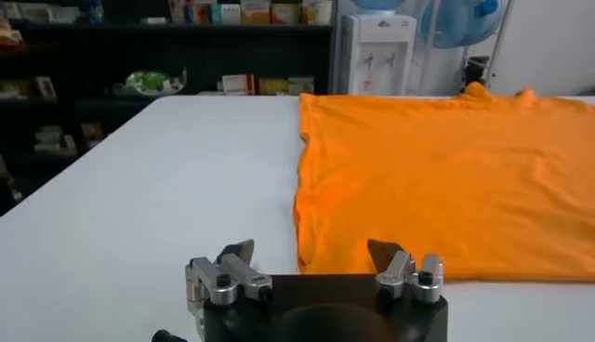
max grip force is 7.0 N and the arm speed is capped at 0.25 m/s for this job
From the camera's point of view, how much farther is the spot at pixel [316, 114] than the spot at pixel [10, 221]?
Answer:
Depth difference is 9.2 inches.
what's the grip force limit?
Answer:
the grip force limit is 7.0 N.
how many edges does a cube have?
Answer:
twelve edges
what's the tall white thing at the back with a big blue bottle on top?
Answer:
a water dispenser
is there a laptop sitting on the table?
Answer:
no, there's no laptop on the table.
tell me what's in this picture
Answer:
a gripper faces a white table with an orange piece of fabric spread out on it, with dark shelves of small boxes and a water dispenser behind.
